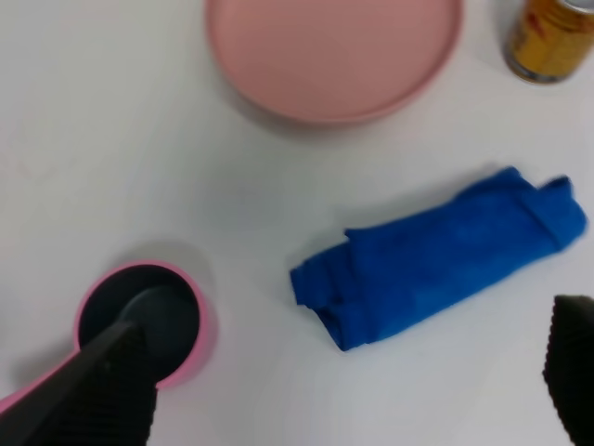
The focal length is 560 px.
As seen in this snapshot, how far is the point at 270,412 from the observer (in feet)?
1.283

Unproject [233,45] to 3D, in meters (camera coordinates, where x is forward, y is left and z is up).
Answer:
(0.493, 0.054, 0.159)

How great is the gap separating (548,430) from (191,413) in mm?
242

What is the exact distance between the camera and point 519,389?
38.6 cm

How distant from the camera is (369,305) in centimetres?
36.5

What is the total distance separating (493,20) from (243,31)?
21.8 cm

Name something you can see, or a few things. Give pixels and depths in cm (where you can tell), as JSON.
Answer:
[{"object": "blue cloth", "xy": [436, 265], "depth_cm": 36.5}, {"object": "pink cup", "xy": [144, 321]}]

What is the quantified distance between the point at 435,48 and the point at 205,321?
29.2cm

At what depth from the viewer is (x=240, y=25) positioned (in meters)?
0.502

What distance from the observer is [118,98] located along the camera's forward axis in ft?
1.608

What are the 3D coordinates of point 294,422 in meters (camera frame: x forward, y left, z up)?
(0.387, 0.000, -0.135)

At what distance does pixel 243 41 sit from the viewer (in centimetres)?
49.5

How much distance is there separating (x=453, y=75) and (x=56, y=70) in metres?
0.347

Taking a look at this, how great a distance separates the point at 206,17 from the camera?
0.485 meters

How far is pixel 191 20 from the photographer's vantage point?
1.689 ft

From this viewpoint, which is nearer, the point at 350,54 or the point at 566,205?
the point at 566,205
